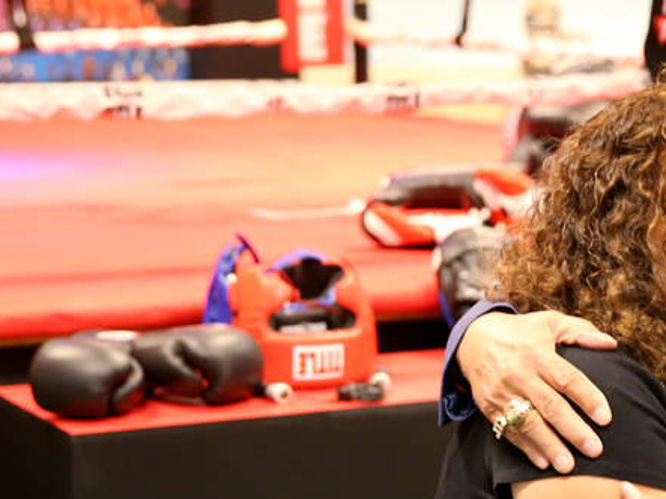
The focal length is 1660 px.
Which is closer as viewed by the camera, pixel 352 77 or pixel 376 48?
pixel 352 77

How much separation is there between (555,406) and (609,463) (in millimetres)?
64

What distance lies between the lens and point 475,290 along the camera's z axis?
2.69 meters

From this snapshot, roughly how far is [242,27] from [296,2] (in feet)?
1.96

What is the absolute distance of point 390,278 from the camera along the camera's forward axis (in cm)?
295

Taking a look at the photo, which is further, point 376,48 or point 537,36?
point 376,48

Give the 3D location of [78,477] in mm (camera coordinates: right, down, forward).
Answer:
(-341, 307, 2238)

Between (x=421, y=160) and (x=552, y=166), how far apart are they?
3.56 meters

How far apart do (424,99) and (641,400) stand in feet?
6.60

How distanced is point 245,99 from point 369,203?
45 centimetres

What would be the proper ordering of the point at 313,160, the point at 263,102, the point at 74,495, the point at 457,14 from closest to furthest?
1. the point at 74,495
2. the point at 263,102
3. the point at 313,160
4. the point at 457,14

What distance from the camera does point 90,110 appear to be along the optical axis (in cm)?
303

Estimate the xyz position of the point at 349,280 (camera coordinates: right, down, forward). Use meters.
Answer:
(0.03, 0.05, 2.60)

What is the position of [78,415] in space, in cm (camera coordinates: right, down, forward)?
(-35, 23, 229)

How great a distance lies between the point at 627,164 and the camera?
4.90ft

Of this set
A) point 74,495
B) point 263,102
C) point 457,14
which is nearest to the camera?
point 74,495

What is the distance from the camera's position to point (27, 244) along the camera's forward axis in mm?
3435

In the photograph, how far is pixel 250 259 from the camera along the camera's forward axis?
8.72 feet

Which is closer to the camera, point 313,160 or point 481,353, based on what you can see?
point 481,353

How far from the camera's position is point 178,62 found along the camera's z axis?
325 inches

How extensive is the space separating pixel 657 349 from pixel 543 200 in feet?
0.73

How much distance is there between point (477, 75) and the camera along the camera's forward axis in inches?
364

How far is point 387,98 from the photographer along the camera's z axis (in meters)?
3.23
